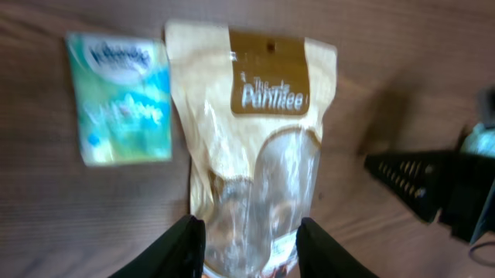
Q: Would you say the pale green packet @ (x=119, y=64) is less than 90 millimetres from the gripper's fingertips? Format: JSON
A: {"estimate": false}
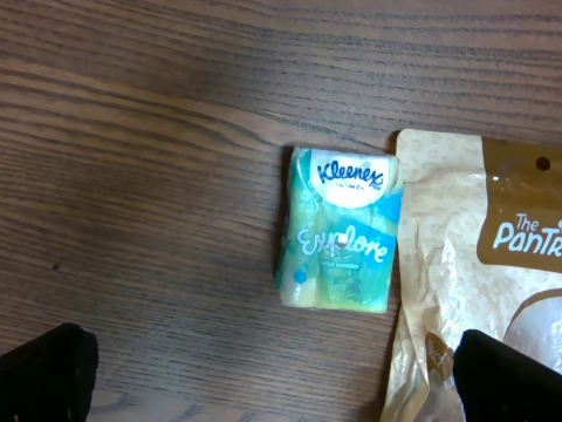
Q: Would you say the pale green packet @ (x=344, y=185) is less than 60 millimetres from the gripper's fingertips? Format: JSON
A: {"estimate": false}
